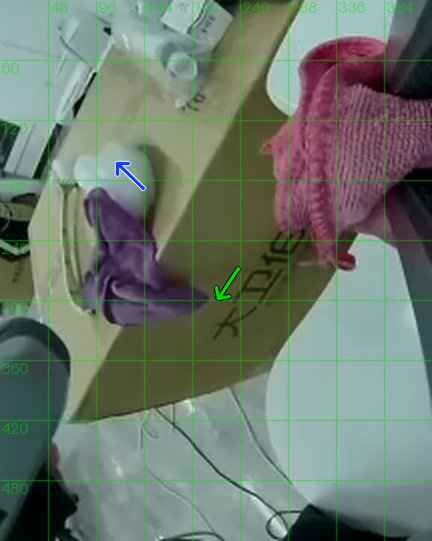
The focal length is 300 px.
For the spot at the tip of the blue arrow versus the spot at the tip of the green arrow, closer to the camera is the spot at the tip of the blue arrow.
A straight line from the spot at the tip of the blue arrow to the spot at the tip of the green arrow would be 258 mm long.
